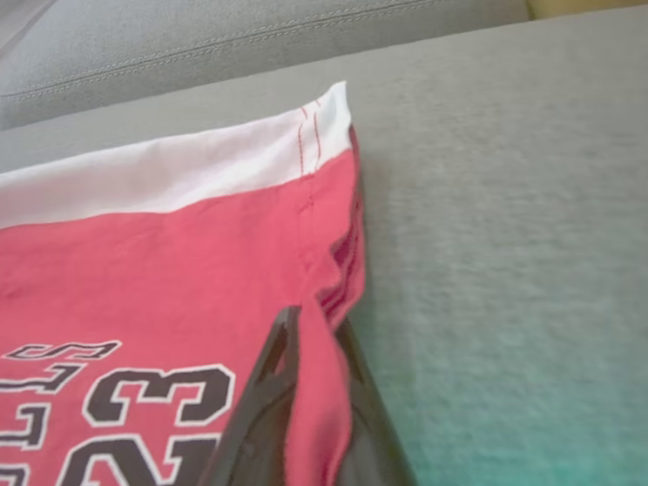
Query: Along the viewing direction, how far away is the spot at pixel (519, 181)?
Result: Somewhere near 129mm.
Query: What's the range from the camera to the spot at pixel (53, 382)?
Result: It's 97mm away.
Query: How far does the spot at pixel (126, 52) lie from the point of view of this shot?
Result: 403mm, roughly.
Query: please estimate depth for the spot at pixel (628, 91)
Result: About 155mm.
